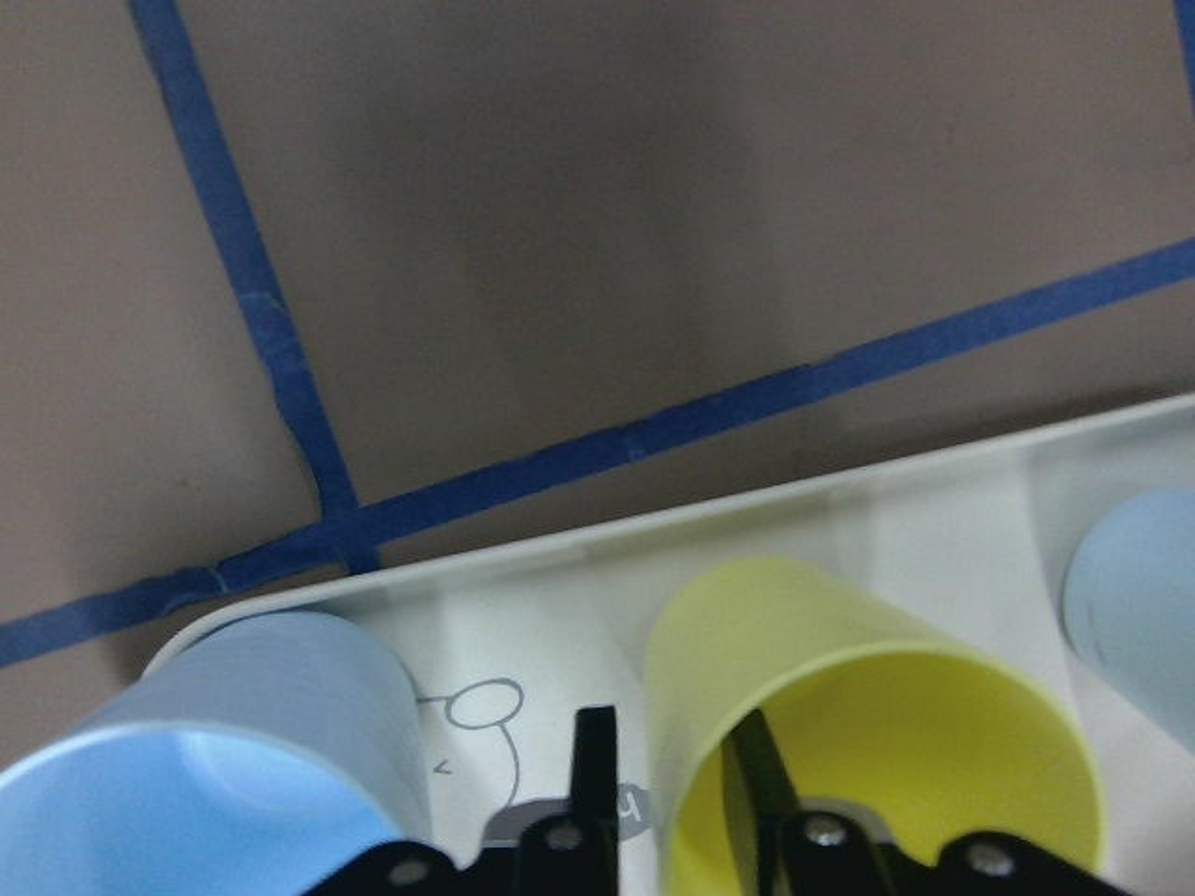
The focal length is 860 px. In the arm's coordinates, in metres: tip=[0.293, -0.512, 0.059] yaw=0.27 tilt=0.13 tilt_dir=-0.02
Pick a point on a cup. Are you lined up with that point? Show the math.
Cup: pixel (254, 764)
Where the gripper would land: (669, 761)
Error right in the image: about -0.089 m
Error up in the image: about -0.022 m
Image right, in the arm's axes = (cos(yaw), sin(yaw)) = (cos(0.27), sin(0.27)) = (0.964, 0.267)
Image up, in the arm's axes = (-sin(yaw), cos(yaw)) = (-0.267, 0.964)
Move = error right * image right + error up * image up = -0.089 * (0.964, 0.267) + (-0.022) * (-0.267, 0.964) = (-0.080, -0.045) m
Target = tip + move = (0.293, -0.512) + (-0.080, -0.045) = (0.213, -0.557) m
Distance to move = sqrt((-0.080)^2 + (-0.045)^2) = 0.092 m
Lined up (within 0.02 m)? 0.092 >= 0.02, so no
